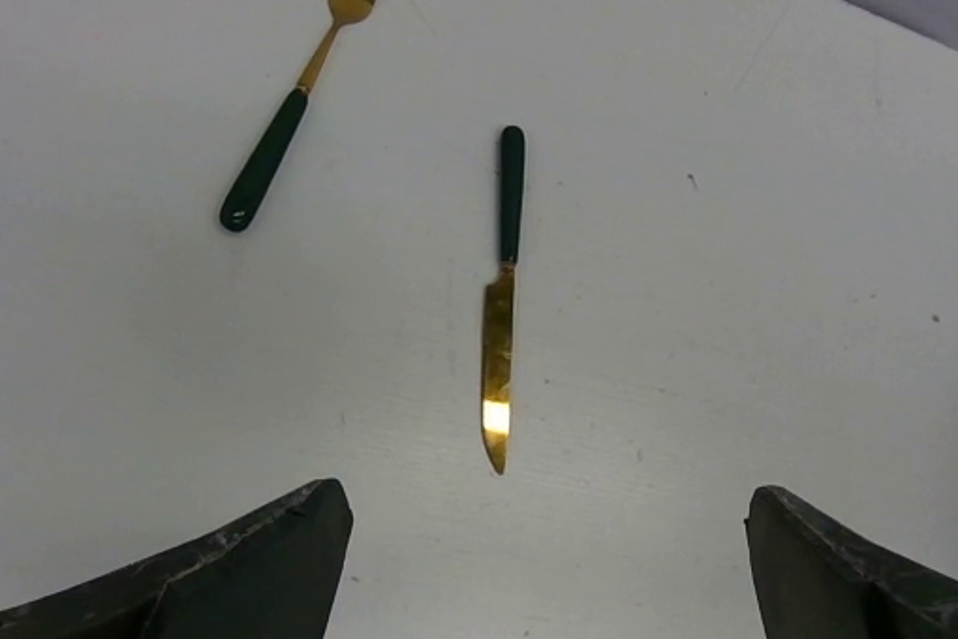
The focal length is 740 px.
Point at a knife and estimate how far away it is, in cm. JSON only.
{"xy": [498, 297], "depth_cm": 40.9}
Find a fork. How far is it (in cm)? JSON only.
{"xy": [361, 2], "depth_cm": 40.3}
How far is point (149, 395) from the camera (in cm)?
34.7
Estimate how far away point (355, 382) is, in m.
0.380
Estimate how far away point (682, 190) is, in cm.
45.9
